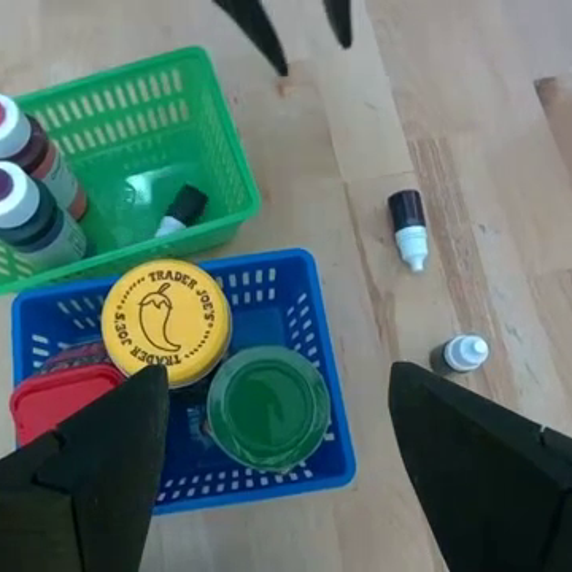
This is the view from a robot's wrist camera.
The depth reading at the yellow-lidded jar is 0.195 m.
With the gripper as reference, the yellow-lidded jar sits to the left.
